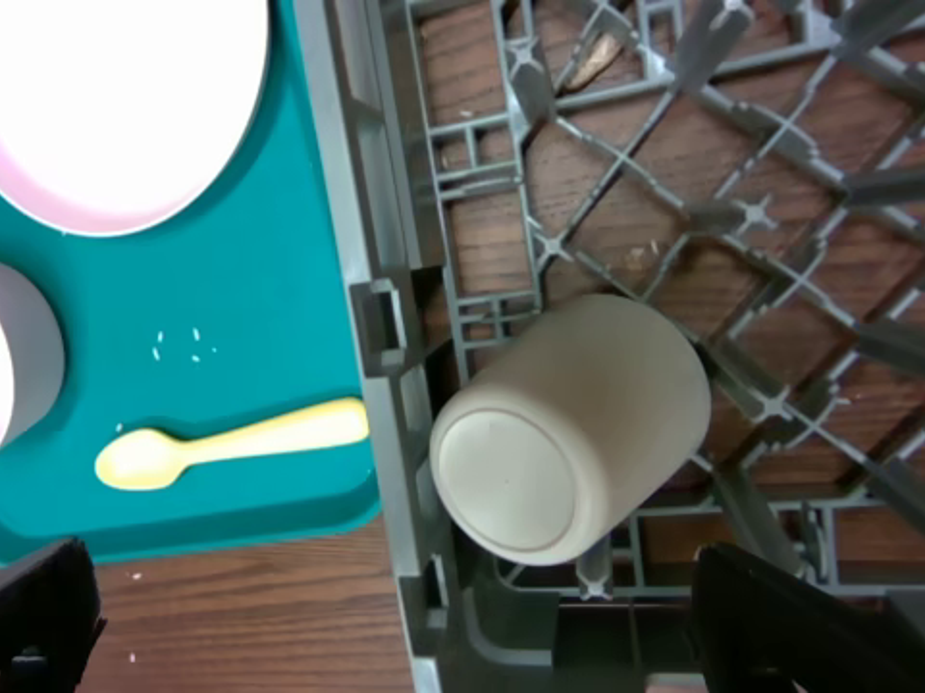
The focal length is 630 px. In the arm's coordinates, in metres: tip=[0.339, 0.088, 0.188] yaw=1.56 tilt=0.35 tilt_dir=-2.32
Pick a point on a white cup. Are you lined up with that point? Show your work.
White cup: pixel (575, 424)
Where the gripper would land: (473, 410)
Gap right in the picture ≈ 0.028 m
Gap up in the picture ≈ 0.000 m
Picture right, in the arm's axes = (cos(yaw), sin(yaw)) = (cos(1.56), sin(1.56)) = (0.011, 1.000)
Picture up, in the arm's axes = (-sin(yaw), cos(yaw)) = (-1.000, 0.011)
Move = gap right * picture right + gap up * picture up = 0.028 * (0.011, 1.000) + 0.000 * (-1.000, 0.011) = (0.000, 0.028) m
New position = tip + move = (0.339, 0.088) + (0.000, 0.028) = (0.339, 0.116) m
Distance to move = sqrt(0.000^2 + 0.028^2) = 0.028 m
Lined up (within 0.02 m)? 0.028 >= 0.02, so no
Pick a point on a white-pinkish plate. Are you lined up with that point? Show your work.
White-pinkish plate: pixel (99, 89)
Where the gripper would land: (473, 410)
Gap right in the picture ≈ -0.205 m
Gap up in the picture ≈ 0.116 m
Picture right, in the arm's axes = (cos(yaw), sin(yaw)) = (cos(1.56), sin(1.56)) = (0.011, 1.000)
Picture up, in the arm's axes = (-sin(yaw), cos(yaw)) = (-1.000, 0.011)
Move = gap right * picture right + gap up * picture up = -0.205 * (0.011, 1.000) + 0.116 * (-1.000, 0.011) = (-0.118, -0.204) m
New position = tip + move = (0.339, 0.088) + (-0.118, -0.204) = (0.221, -0.116) m
Distance to move = sqrt((-0.118)^2 + (-0.204)^2) = 0.236 m
Lined up (within 0.02 m)? 0.236 >= 0.02, so no
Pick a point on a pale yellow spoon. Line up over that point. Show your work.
Pale yellow spoon: pixel (147, 459)
Where the gripper would land: (473, 410)
Gap right in the picture ≈ -0.184 m
Gap up in the picture ≈ -0.073 m
Picture right, in the arm's axes = (cos(yaw), sin(yaw)) = (cos(1.56), sin(1.56)) = (0.011, 1.000)
Picture up, in the arm's axes = (-sin(yaw), cos(yaw)) = (-1.000, 0.011)
Move = gap right * picture right + gap up * picture up = -0.184 * (0.011, 1.000) + (-0.073) * (-1.000, 0.011) = (0.071, -0.185) m
New position = tip + move = (0.339, 0.088) + (0.071, -0.185) = (0.410, -0.097) m
Distance to move = sqrt(0.071^2 + (-0.185)^2) = 0.198 m
Already lined up (within 0.02 m)? 0.198 >= 0.02, so no
